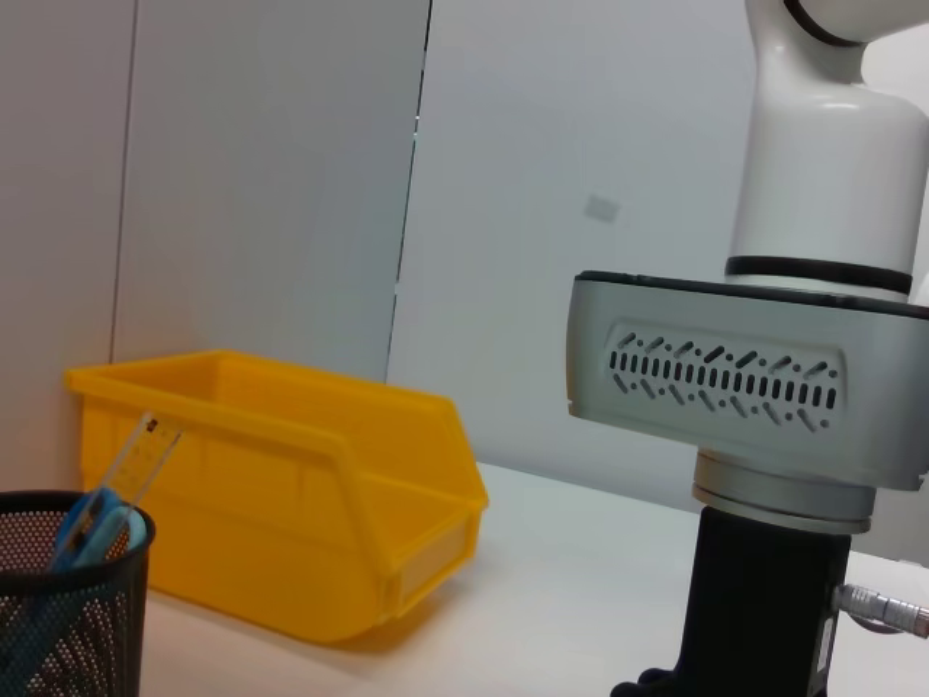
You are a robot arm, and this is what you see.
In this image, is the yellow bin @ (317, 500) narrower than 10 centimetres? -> No.
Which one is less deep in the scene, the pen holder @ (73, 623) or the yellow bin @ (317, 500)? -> The pen holder.
